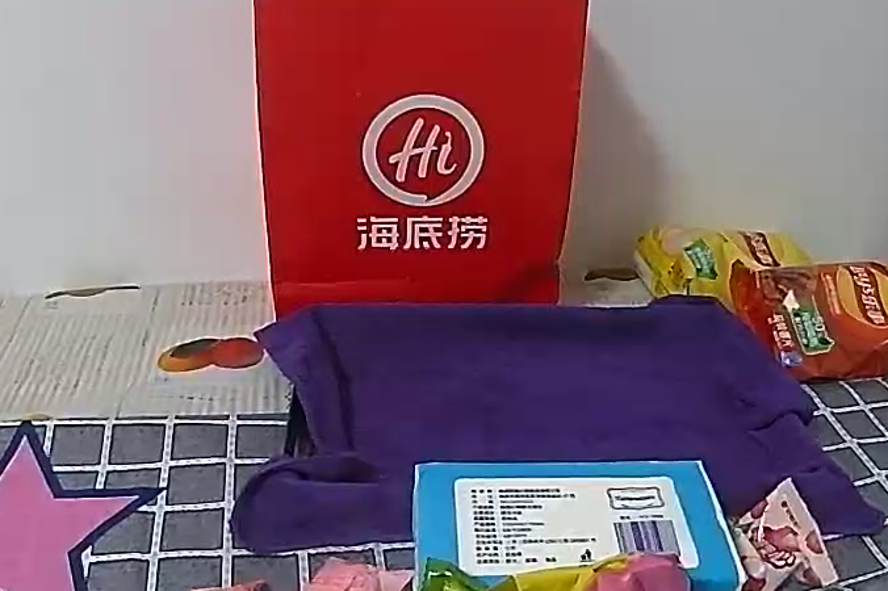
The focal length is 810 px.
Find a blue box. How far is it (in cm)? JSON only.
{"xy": [488, 516], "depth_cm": 38.8}
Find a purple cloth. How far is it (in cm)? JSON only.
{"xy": [670, 380], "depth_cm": 58.6}
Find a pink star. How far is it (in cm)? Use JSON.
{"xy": [13, 540], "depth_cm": 42.0}
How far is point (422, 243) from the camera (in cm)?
59.1
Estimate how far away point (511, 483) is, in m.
0.406
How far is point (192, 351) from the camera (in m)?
0.601
